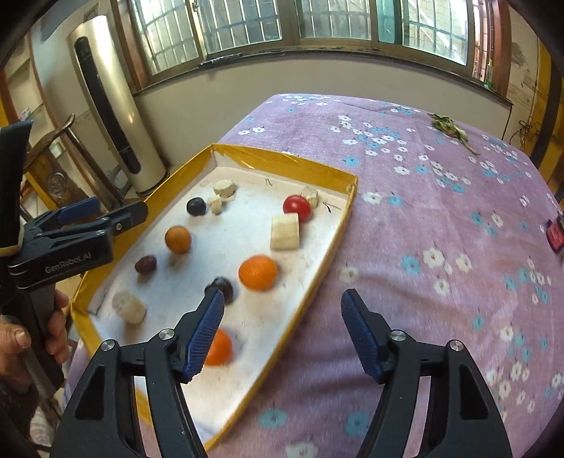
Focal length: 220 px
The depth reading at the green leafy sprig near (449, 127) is 0.35 m.
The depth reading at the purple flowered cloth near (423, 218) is 0.23 m.
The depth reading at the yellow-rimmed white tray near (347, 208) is 0.20 m.
